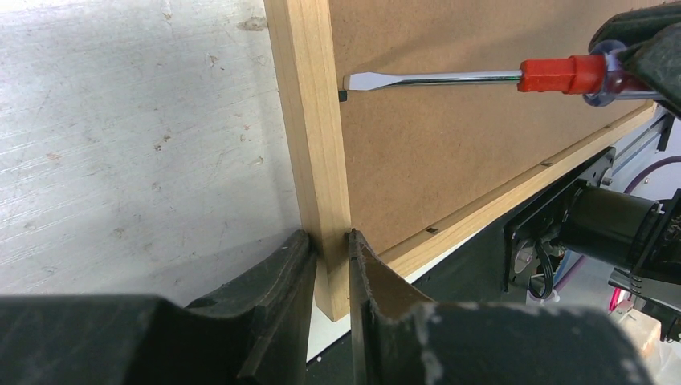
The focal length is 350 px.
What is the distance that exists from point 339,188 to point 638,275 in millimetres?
277

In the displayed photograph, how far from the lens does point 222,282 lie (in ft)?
0.406

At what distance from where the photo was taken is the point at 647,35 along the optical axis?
0.113 m

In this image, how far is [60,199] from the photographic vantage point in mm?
88

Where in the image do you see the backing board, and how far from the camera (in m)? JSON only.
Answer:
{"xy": [450, 160], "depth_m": 0.190}

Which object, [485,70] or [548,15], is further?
[548,15]

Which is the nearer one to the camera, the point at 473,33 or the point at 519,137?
the point at 473,33

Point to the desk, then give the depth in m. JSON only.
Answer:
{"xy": [144, 143], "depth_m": 0.095}

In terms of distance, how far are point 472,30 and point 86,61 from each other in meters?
0.165

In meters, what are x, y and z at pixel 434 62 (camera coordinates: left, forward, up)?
(-0.045, 0.163, 0.063)

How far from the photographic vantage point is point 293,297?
0.092 m

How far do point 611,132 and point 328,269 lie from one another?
31.3 centimetres

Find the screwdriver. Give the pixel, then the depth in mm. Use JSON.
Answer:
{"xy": [450, 79], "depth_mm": 146}

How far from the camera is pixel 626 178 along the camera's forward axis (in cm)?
40.8

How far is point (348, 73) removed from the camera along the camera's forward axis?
0.136 meters

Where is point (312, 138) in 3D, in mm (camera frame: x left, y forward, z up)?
(9, 117, 20)

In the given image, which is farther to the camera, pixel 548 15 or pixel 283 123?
pixel 548 15

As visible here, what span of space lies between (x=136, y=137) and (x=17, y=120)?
0.078ft

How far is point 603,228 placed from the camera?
0.944ft

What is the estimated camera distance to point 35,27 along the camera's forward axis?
0.075 m
